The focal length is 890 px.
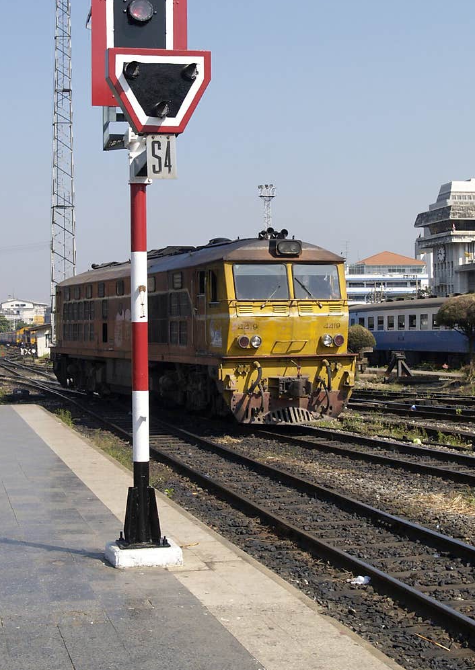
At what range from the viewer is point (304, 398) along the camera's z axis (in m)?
16.0

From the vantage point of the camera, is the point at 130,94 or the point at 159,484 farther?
the point at 159,484

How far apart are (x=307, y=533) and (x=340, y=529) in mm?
450

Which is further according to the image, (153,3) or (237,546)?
(237,546)

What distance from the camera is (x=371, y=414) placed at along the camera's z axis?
20.1 meters

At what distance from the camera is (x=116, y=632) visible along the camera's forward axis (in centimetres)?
518

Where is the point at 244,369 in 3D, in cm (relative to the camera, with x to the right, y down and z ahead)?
(12, 60, 1546)

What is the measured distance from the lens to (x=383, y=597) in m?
6.66

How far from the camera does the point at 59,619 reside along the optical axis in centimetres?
539

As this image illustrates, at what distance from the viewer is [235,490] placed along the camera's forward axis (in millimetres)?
11162

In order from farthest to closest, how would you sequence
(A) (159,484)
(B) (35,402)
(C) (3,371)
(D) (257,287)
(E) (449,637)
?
(C) (3,371)
(B) (35,402)
(D) (257,287)
(A) (159,484)
(E) (449,637)

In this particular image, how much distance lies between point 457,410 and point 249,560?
45.1ft

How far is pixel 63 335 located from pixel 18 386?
6462mm

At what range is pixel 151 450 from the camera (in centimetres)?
1466

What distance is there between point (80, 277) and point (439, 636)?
21.2 metres

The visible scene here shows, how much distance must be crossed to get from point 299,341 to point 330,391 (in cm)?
113

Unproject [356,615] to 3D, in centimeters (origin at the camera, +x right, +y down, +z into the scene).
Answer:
(83, 195, 626)

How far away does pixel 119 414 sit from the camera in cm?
2107

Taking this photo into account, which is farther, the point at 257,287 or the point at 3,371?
the point at 3,371

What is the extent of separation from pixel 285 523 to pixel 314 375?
732 centimetres

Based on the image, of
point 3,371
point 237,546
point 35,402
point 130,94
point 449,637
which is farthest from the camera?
point 3,371

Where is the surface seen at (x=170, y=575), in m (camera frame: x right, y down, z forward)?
(-0.49, 1.76, 6.58)

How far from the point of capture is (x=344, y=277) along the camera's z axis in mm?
16985
